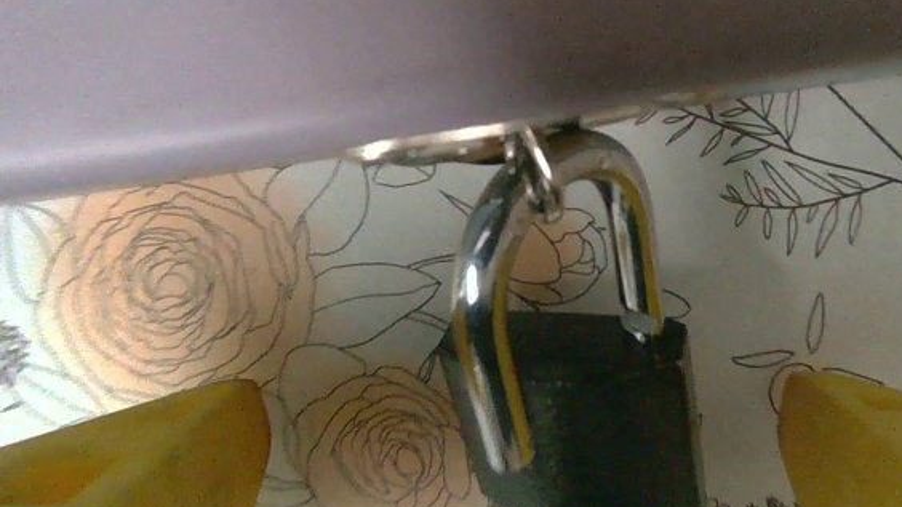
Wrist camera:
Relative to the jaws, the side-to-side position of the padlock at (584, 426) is 0.7cm right.
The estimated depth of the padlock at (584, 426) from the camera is 7.4cm.
